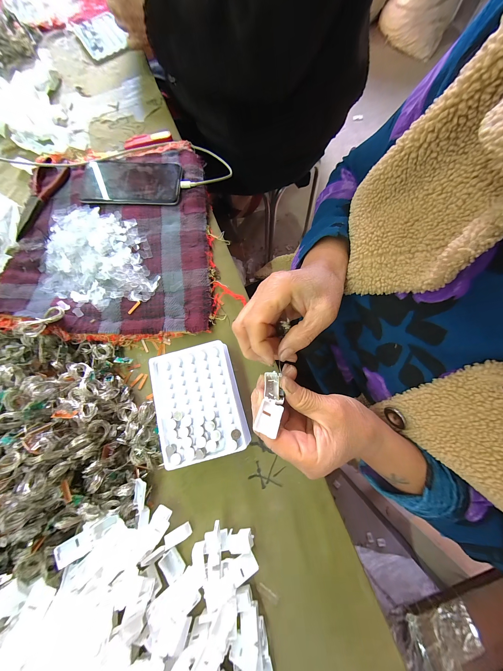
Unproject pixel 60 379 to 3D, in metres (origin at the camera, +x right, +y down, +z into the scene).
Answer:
(-0.219, 0.051, 0.252)

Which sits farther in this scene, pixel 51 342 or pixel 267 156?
pixel 267 156

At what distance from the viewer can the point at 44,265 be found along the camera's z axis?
322 millimetres

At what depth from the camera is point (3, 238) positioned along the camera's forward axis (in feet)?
1.107

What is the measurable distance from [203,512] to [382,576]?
0.861 m

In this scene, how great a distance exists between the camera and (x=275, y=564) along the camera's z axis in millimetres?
245

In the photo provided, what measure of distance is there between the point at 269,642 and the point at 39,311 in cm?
46.0

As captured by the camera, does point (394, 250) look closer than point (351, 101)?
Yes

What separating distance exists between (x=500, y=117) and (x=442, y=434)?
220 millimetres

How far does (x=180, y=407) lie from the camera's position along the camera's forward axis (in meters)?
0.263

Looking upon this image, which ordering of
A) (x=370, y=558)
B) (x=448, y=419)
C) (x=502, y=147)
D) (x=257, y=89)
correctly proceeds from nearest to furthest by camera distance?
(x=502, y=147), (x=448, y=419), (x=257, y=89), (x=370, y=558)

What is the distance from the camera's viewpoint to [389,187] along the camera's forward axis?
0.648 ft

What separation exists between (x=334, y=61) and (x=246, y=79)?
19.5 cm

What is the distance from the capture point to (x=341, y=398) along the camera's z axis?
19.8 centimetres

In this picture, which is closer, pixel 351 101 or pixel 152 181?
pixel 152 181

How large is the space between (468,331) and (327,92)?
0.623m

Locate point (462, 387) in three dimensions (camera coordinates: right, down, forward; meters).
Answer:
(0.175, 0.043, 0.182)

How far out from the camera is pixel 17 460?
0.685ft

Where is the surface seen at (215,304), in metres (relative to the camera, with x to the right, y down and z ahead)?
(-0.052, -0.045, 0.319)

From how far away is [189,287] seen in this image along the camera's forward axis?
0.313 m

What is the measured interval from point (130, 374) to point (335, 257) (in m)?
0.300

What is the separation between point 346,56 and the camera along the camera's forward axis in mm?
452

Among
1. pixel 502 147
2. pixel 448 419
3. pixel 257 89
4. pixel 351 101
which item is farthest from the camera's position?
pixel 351 101
